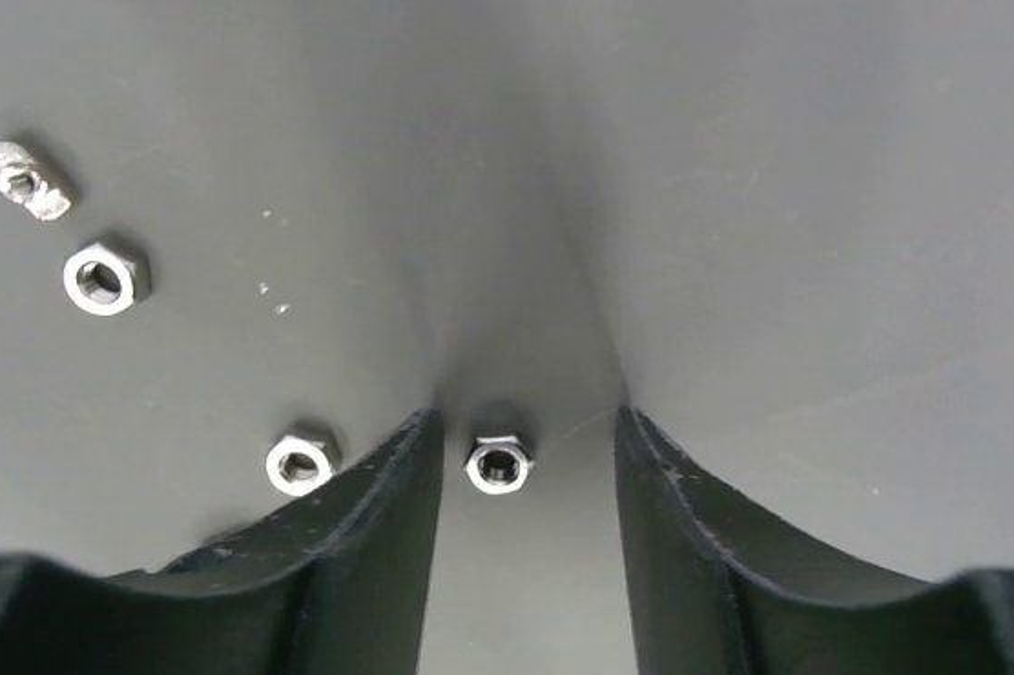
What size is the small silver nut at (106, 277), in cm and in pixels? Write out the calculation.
Actual size ≈ 1.6 cm
Edge pixels: (69, 296), (144, 259)
Size in the image = sqrt((144 - 69)^2 + (296 - 259)^2) = 84 px
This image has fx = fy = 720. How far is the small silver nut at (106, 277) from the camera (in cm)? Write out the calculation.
Depth = focal length * actual size / size in the image = 720 * 1.6 / 84 = 13.7 cm
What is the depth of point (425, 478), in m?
0.122
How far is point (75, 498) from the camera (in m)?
0.158
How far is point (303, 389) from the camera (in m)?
0.148
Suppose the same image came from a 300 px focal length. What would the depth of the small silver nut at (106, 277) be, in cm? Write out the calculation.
Depth = focal length * actual size / size in the image = 300 * 1.6 / 84 = 5.7 cm
